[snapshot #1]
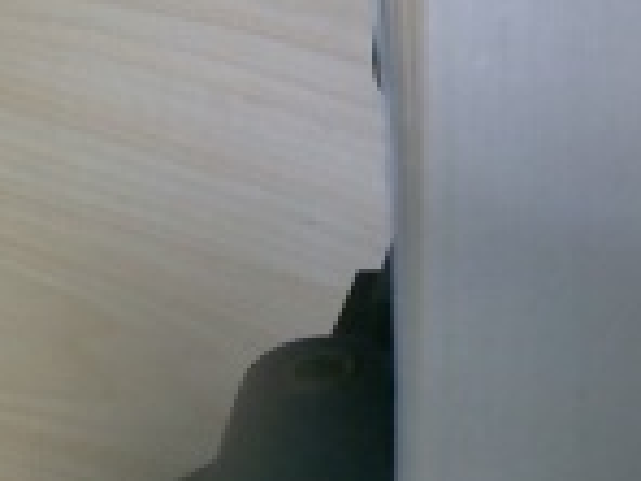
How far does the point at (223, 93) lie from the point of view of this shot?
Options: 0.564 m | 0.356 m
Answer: 0.356 m
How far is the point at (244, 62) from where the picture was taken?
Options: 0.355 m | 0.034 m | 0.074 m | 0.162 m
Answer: 0.355 m
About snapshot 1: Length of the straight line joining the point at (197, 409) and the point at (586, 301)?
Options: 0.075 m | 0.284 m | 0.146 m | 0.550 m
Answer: 0.284 m
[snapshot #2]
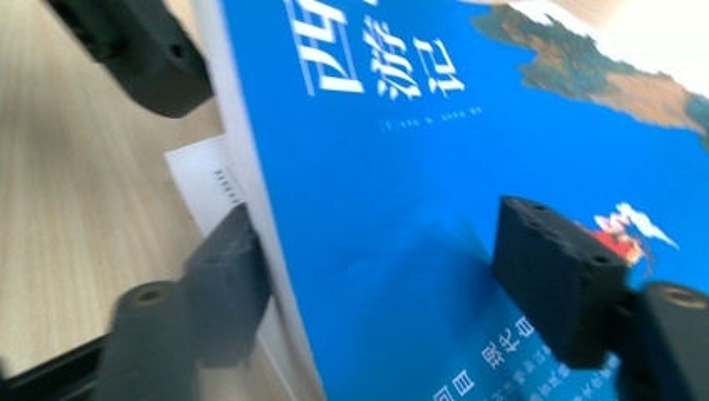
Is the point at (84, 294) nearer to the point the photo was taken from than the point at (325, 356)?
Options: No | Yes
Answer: No
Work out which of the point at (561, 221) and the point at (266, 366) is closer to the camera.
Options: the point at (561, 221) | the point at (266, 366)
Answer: the point at (561, 221)
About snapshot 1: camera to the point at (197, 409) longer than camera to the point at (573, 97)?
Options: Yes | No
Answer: Yes
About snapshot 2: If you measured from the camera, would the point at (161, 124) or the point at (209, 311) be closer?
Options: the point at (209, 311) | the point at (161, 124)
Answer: the point at (209, 311)
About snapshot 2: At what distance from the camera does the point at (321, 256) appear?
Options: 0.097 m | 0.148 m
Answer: 0.097 m
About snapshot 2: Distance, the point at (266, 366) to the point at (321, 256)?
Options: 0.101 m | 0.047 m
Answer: 0.047 m
